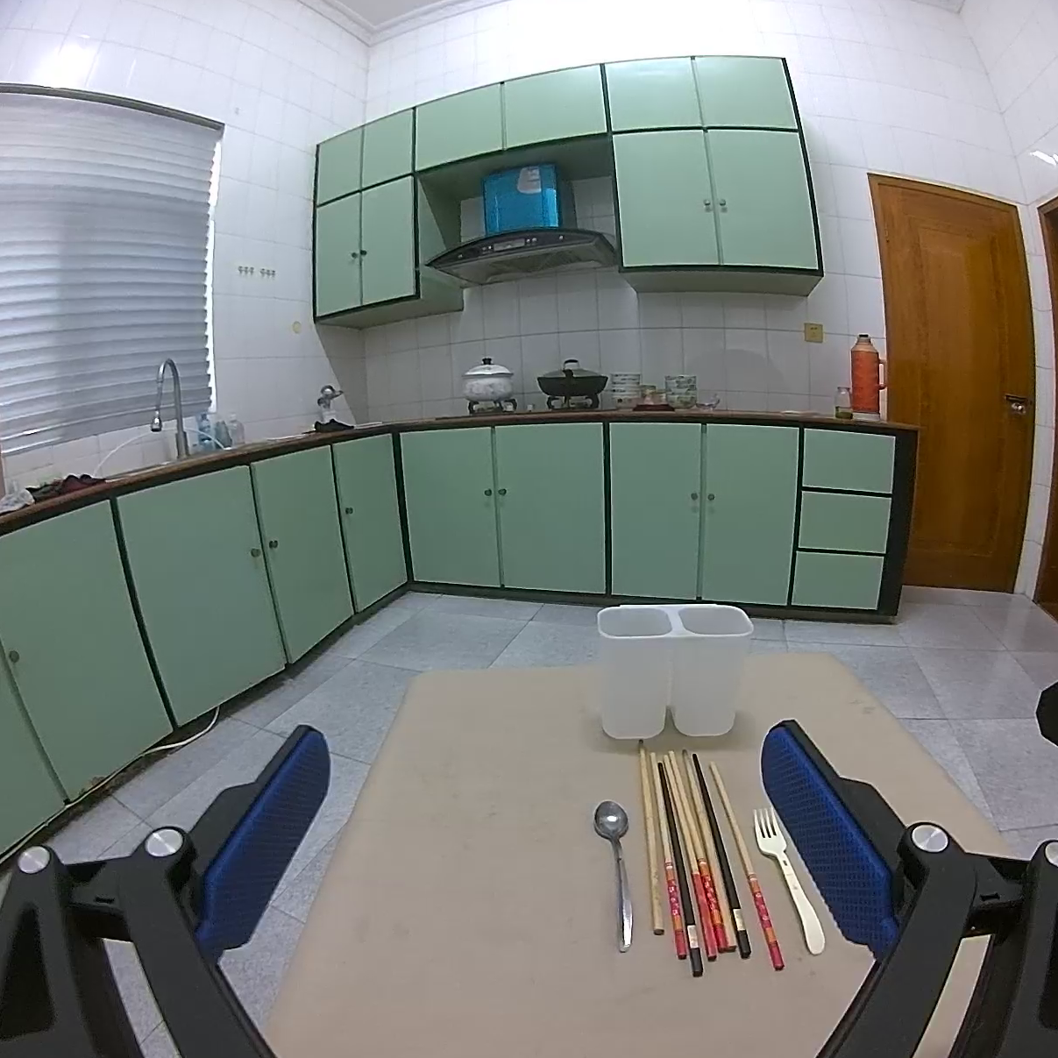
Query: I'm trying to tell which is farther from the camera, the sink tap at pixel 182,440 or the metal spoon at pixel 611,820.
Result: The sink tap
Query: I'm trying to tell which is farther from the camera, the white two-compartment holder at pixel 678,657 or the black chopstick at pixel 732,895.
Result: The white two-compartment holder
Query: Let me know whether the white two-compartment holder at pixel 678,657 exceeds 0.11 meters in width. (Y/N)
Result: Y
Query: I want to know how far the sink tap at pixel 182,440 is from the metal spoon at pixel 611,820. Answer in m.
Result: About 1.942 meters
